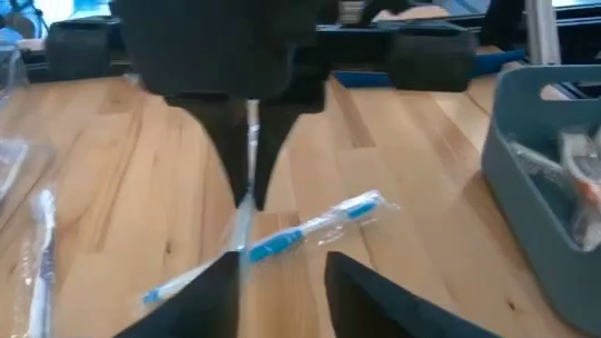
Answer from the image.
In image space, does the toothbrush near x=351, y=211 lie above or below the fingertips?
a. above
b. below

a

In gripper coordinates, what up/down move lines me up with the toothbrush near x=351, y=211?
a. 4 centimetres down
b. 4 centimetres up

a

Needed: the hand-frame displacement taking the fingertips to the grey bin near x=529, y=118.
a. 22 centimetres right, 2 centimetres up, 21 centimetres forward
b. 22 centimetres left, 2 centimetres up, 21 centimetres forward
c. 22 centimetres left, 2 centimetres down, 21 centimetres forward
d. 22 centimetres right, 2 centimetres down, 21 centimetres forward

a

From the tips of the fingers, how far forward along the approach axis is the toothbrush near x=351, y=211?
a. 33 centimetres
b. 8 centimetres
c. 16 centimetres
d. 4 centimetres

c

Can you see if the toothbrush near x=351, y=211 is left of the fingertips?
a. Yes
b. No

b

